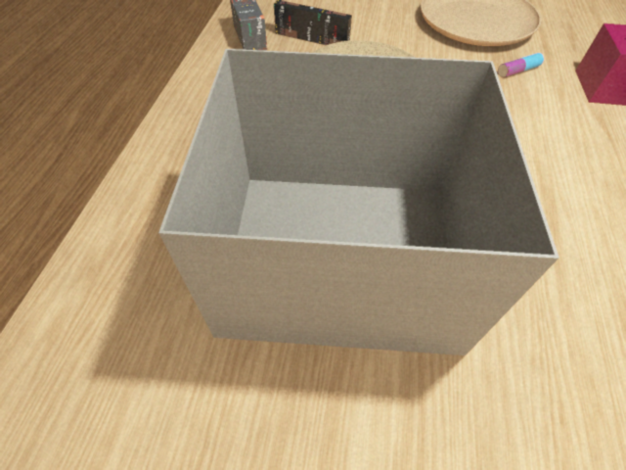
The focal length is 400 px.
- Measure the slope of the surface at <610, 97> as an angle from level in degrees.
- About 90°.
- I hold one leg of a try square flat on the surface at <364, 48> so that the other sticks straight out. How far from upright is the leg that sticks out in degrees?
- About 32°.
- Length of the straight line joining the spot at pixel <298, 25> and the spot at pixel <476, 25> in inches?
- About 11.1 inches.
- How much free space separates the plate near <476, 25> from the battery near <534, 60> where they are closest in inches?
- About 1.2 inches.
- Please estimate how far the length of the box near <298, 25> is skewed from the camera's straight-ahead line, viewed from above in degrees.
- About 68°.
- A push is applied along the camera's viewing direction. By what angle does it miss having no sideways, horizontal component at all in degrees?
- About 35°.
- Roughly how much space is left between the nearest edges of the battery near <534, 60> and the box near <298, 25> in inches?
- About 8.5 inches.
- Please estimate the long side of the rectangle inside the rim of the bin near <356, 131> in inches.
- About 8.2 inches.
